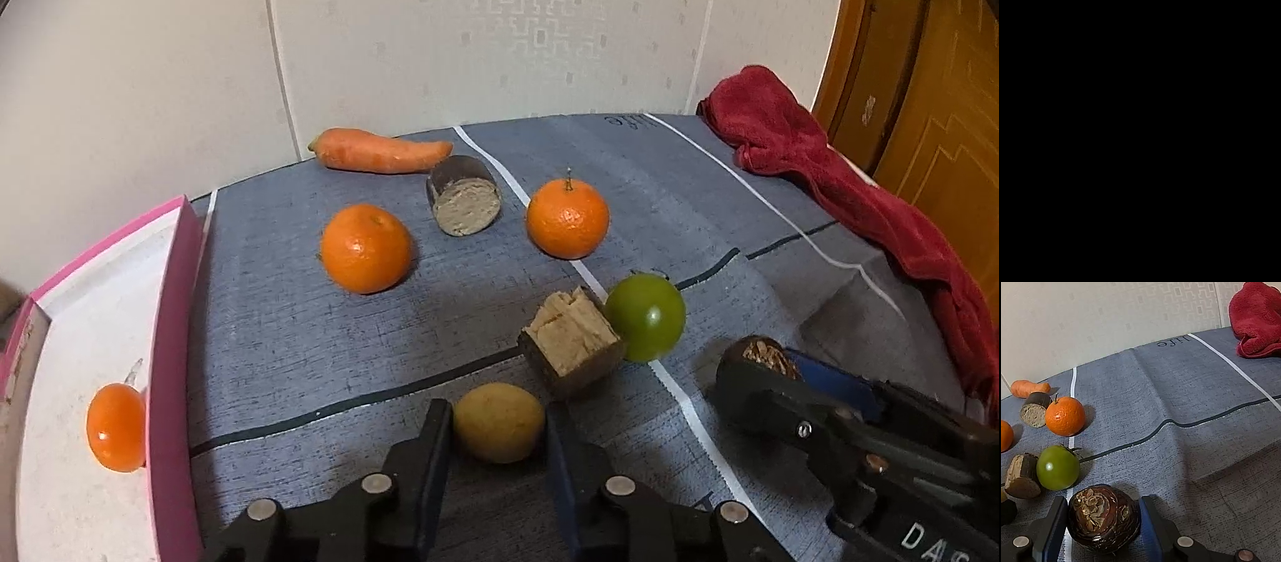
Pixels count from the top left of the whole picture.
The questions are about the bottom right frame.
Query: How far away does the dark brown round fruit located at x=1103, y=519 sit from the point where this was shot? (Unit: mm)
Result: 100mm
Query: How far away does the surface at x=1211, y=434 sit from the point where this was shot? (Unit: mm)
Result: 159mm
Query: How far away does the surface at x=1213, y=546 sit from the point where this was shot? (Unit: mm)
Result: 98mm
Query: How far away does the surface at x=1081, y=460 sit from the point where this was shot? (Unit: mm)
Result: 170mm
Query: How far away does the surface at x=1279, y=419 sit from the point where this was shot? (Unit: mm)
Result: 154mm
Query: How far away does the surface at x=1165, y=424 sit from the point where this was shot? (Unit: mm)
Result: 167mm
